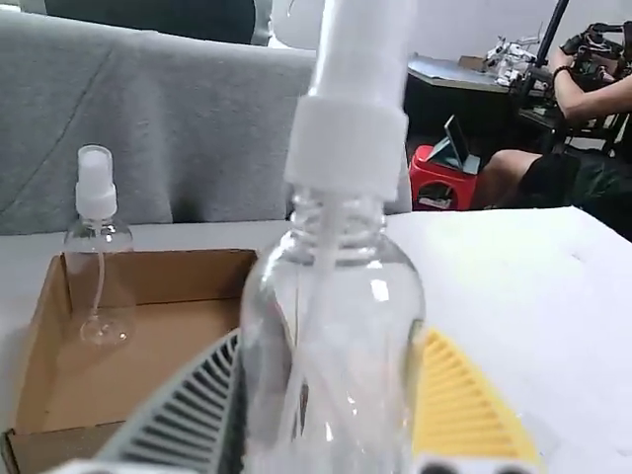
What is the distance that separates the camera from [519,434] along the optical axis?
83 mm

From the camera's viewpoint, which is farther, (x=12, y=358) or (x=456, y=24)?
(x=456, y=24)

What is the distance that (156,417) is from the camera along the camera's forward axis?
0.084 meters

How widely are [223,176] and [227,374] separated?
1.292 ft

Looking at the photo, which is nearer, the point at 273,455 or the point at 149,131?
the point at 273,455

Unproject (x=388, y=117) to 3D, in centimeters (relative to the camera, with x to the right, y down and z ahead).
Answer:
(1.3, -2.3, 8.3)

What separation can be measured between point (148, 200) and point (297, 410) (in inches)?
16.23

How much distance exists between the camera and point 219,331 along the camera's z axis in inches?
14.00

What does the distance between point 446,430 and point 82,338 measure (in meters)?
0.315

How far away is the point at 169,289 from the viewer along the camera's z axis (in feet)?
1.217

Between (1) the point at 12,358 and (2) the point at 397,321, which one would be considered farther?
(1) the point at 12,358

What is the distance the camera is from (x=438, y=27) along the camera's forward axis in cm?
210.5

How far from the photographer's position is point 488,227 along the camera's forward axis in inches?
22.92

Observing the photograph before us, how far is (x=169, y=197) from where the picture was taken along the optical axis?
46.7 centimetres

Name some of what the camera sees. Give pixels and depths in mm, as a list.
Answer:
- bottle [332,326]: 87 mm

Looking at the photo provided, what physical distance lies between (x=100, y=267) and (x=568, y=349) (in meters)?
0.395

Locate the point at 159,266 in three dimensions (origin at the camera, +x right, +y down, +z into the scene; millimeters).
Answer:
(-126, 22, 356)

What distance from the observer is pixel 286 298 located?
9.0 cm
